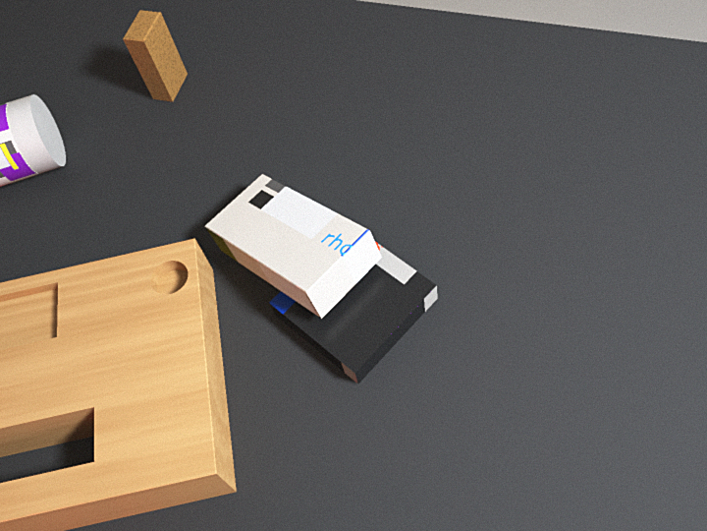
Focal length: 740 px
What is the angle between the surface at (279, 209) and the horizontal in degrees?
15
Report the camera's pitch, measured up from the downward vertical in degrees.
31
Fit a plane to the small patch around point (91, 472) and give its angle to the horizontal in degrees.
0
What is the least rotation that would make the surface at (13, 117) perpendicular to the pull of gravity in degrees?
11
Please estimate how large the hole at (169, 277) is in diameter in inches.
0.8
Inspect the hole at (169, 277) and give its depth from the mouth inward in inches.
0.4
